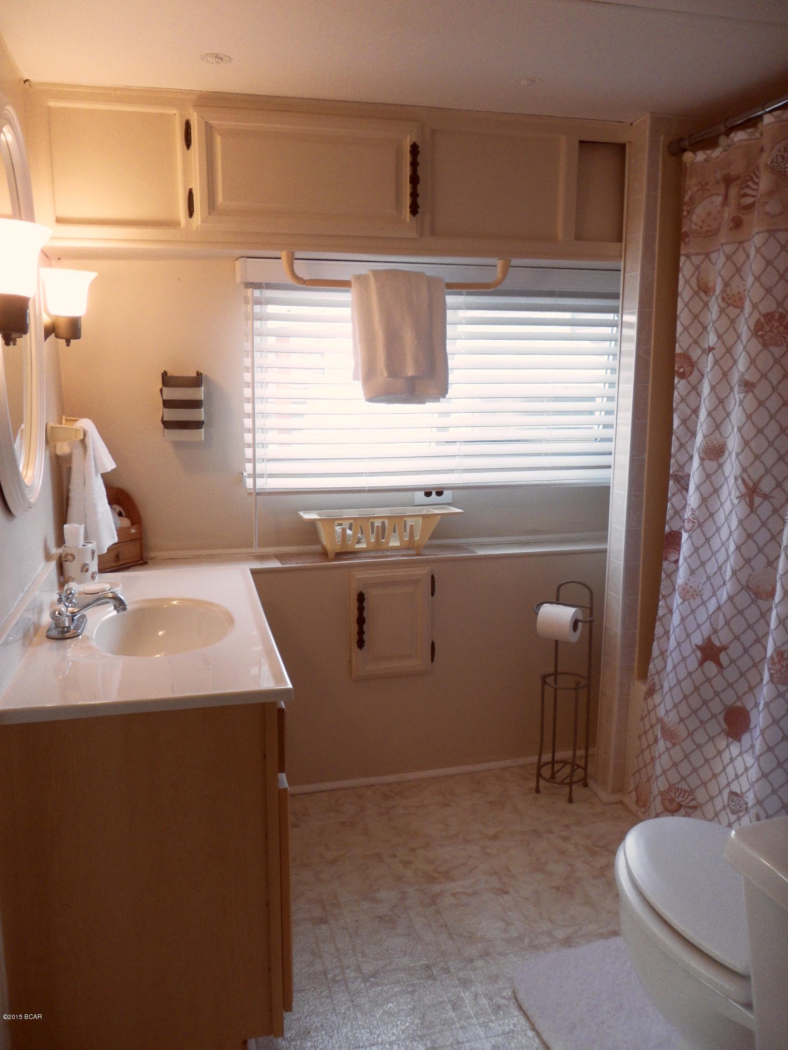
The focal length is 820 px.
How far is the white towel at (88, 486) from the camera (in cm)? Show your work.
Edges: (89, 419), (91, 541)
Physical size ≈ 35.2 cm
Size in pixels = √((91 − 89)² + (541 − 419)²) = 122 px
Distance from the camera = focal length × physical size / size in pixels = 820 × 35.2 / 122 = 236.6 cm
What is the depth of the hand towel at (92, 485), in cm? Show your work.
Edges: (89, 419), (91, 541)
Physical size ≈ 35.2 cm
Size in pixels = √((91 − 89)² + (541 − 419)²) = 122 px
Distance from the camera = focal length × physical size / size in pixels = 820 × 35.2 / 122 = 236.6 cm
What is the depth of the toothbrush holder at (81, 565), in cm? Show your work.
Edges: (84, 542), (84, 583)
Physical size ≈ 11.5 cm
Size in pixels = 583 − 542 = 41 px
Distance from the camera = focal length × physical size / size in pixels = 820 × 11.5 / 41 = 230.0 cm
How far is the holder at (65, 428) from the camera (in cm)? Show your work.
Edges: (46, 429), (83, 429)
Physical size ≈ 10.7 cm
Size in pixels = 83 − 46 = 37 px
Distance from the camera = focal length × physical size / size in pixels = 820 × 10.7 / 37 = 237.1 cm
